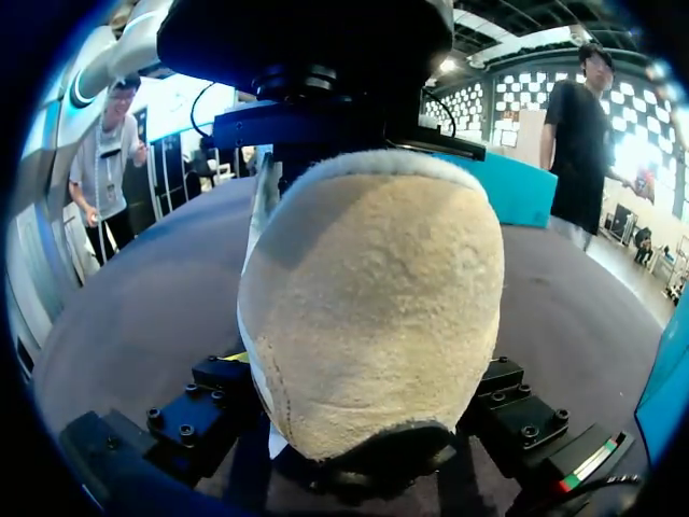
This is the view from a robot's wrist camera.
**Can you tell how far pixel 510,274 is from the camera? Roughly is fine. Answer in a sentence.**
Along the camera's viewing axis, pixel 510,274 is 23 centimetres out.

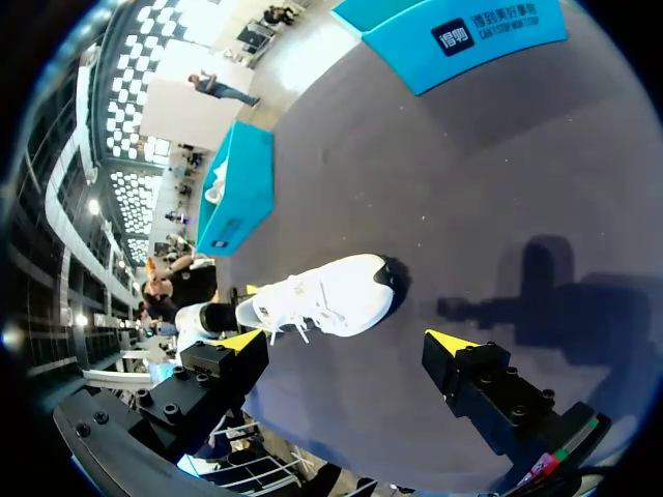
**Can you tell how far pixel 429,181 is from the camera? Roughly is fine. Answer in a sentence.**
Along the camera's viewing axis, pixel 429,181 is 26 centimetres out.

